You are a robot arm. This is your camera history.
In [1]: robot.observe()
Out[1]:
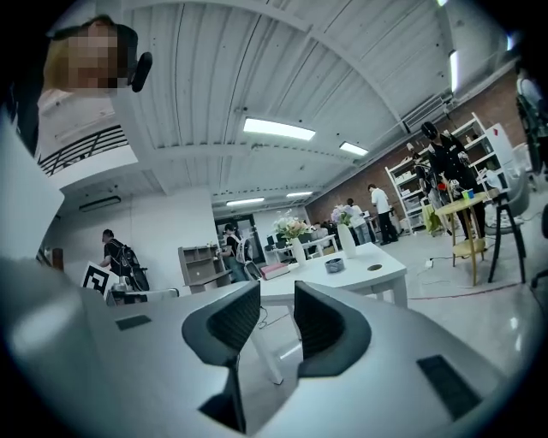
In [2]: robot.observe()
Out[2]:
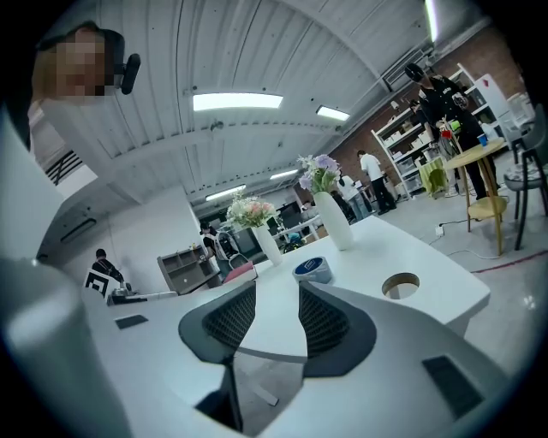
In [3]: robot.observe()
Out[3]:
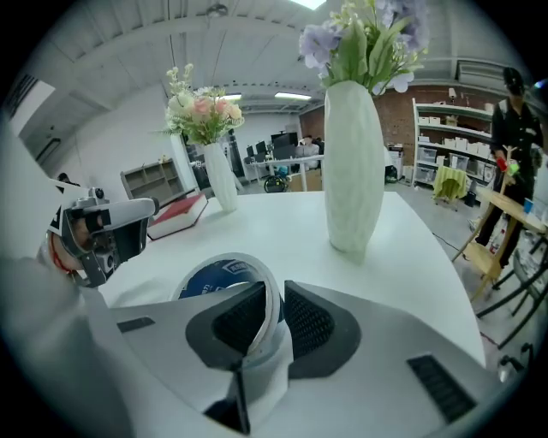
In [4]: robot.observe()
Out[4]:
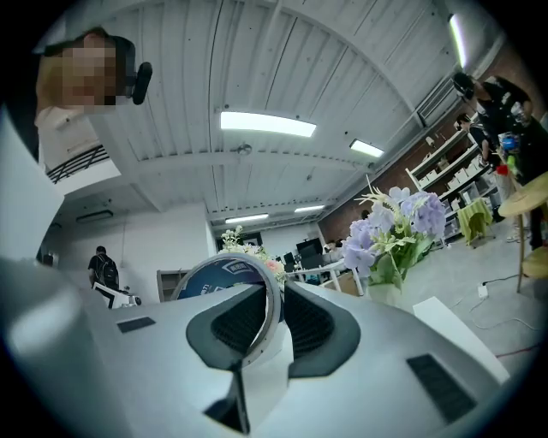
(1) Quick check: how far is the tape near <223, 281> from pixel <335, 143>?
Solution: 3.05 meters
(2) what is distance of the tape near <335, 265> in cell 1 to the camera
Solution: 0.54 meters
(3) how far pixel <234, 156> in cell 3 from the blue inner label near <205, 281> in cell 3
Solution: 5.03 meters
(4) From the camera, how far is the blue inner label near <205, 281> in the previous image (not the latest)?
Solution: 0.12 meters
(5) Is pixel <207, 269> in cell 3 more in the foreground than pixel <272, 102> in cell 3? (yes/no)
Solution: Yes
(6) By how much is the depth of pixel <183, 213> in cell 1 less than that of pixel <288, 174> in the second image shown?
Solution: 2.06 meters
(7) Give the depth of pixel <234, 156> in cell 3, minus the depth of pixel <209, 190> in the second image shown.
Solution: 0.85 meters
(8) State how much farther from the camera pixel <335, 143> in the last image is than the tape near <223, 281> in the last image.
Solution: 2.21 meters
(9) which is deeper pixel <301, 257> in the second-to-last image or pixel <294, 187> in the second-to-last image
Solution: Pixel <294, 187> in the second-to-last image
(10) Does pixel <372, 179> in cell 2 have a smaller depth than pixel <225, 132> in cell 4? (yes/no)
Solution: No
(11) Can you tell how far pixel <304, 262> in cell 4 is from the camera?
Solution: 2.66 meters
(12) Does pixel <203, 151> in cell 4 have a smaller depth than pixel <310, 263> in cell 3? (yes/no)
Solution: No
